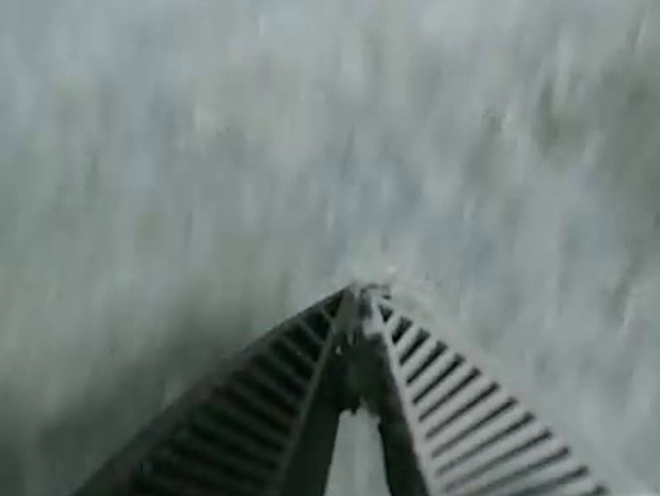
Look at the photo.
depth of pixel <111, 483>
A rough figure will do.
The depth is 0.09 meters.
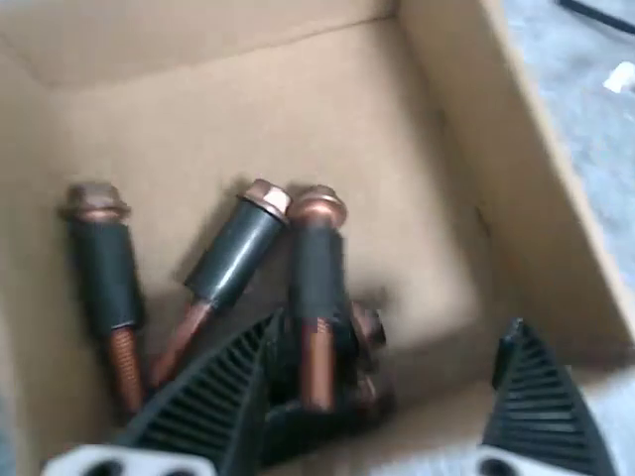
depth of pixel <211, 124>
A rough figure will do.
The depth is 0.18 meters.
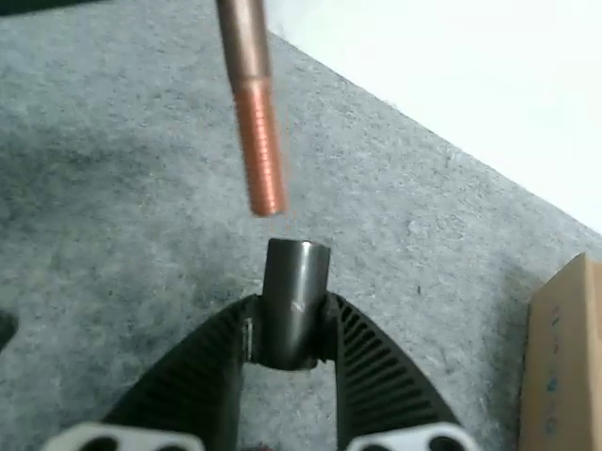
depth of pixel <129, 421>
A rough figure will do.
The depth is 0.08 meters.
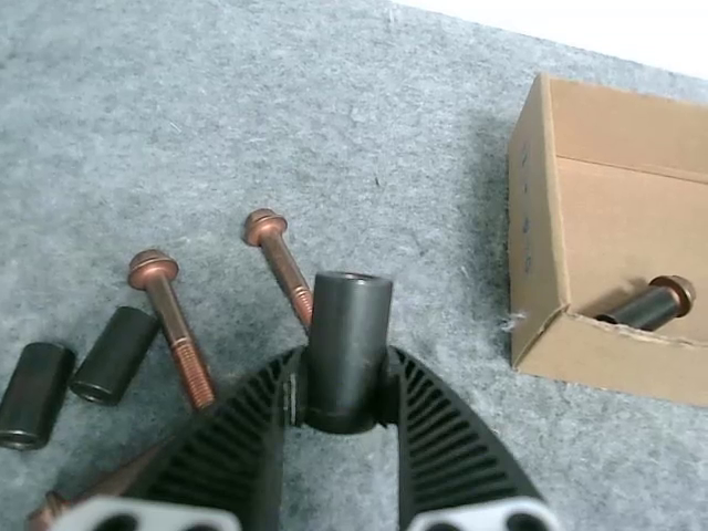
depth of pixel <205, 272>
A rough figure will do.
The depth is 0.22 meters.
